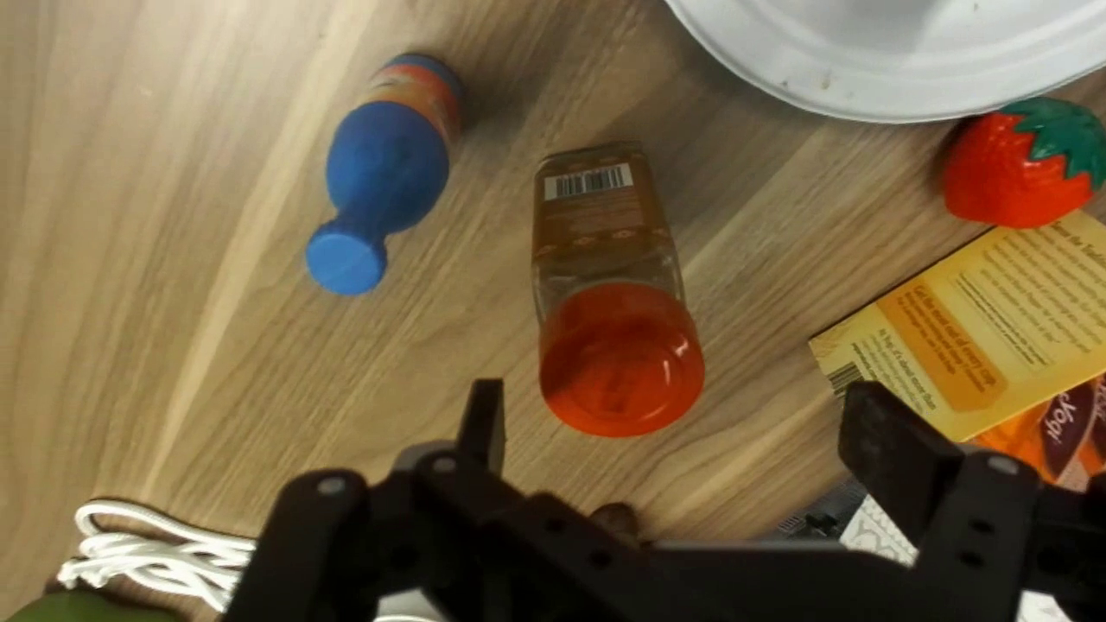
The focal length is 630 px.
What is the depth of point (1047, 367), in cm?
21.3
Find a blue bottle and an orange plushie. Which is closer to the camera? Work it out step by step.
Blue bottle: at (388, 161), depth: about 16.0 cm
Orange plushie: at (1020, 164), depth: about 20.4 cm
Comparison: 16.0 < 20.4
Closer: blue bottle
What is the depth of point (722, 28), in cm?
19.4
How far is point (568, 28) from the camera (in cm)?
21.3
